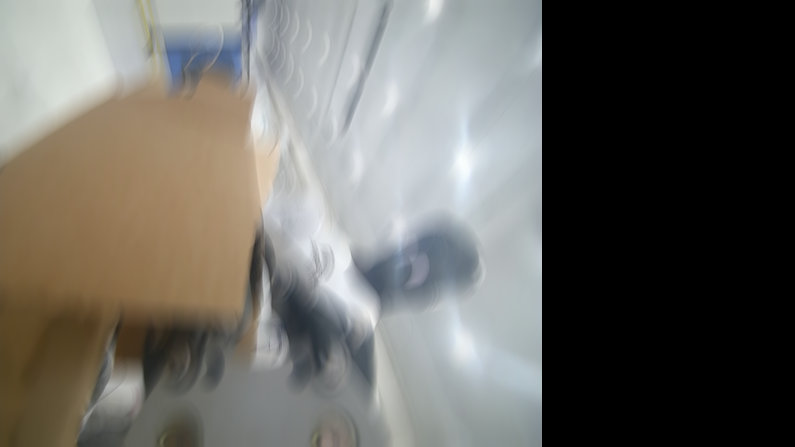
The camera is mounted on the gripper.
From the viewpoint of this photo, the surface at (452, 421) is 2.94 meters away.
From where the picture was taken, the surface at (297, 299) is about 0.08 meters away.
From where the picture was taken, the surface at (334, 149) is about 5.62 meters away.
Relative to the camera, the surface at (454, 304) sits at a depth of 3.05 meters.
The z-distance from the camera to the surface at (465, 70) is 2.89 meters.
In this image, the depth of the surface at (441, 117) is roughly 3.37 meters.
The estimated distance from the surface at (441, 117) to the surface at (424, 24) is 1.71 meters.
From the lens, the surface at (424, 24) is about 3.19 meters away.
